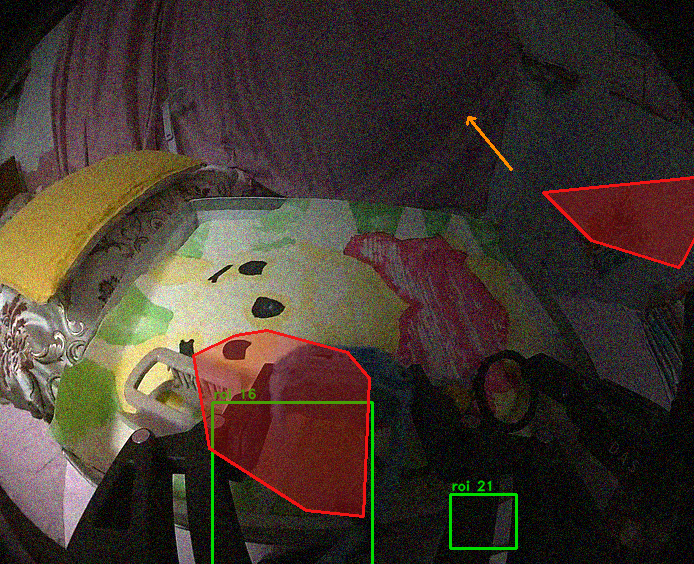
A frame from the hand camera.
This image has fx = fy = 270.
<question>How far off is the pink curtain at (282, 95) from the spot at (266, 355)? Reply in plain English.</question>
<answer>Around 1129 millimeters, point to point.</answer>
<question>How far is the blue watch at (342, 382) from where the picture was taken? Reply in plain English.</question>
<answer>95 millimeters from the camera.</answer>
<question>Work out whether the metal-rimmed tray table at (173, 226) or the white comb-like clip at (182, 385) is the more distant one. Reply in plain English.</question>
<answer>Farther: the metal-rimmed tray table</answer>
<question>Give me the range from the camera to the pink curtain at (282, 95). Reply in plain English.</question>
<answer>Maybe 833 millimeters.</answer>
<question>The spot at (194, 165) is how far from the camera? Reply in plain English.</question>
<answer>It's about 591 millimeters away.</answer>
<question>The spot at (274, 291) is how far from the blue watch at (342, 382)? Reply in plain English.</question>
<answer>approx 116 millimeters</answer>
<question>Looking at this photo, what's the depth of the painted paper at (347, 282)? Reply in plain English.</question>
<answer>About 213 millimeters from the camera.</answer>
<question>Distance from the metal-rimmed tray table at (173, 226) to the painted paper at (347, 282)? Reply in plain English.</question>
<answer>Close to 166 millimeters.</answer>
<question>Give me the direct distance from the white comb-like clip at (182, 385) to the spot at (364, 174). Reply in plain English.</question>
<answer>Around 1199 millimeters.</answer>
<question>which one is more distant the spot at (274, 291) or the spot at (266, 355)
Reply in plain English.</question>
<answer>The spot at (274, 291), it's more distant.</answer>
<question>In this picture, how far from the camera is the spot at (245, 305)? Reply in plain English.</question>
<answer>180 millimeters from the camera.</answer>
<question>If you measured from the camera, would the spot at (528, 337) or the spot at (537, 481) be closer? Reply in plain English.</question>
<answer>It looks like the spot at (537, 481) is nearer.</answer>
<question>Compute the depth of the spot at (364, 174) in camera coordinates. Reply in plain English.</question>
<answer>Depth: 1122 millimeters.</answer>
